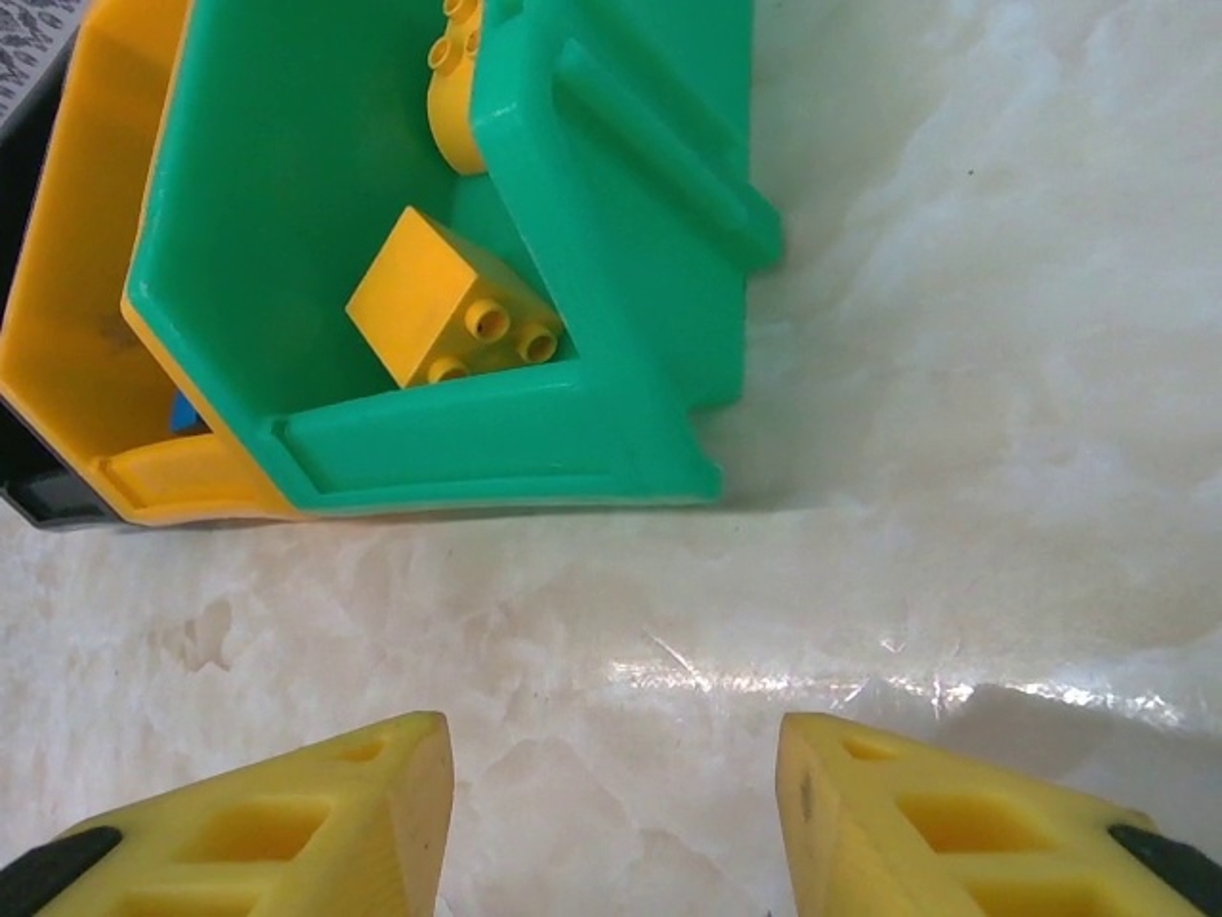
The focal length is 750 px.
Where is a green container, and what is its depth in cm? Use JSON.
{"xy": [617, 201], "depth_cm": 11.1}
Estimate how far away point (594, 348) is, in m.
0.111
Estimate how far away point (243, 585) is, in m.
0.274
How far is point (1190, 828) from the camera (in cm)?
9.8
